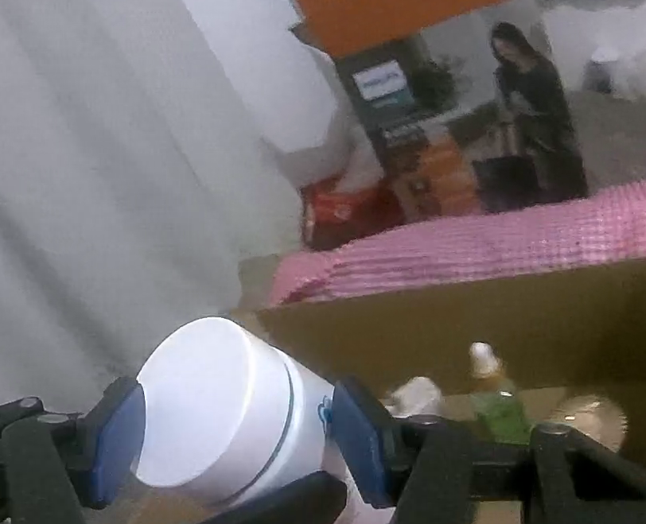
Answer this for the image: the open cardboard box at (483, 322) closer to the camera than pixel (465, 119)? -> yes
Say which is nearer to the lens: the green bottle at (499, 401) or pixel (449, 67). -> green bottle at (499, 401)
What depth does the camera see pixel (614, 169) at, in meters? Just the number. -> 1.378
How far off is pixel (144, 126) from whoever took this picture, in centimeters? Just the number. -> 150.0
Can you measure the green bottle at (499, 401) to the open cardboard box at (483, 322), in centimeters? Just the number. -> 6.2
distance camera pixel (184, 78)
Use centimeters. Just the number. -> 149.9
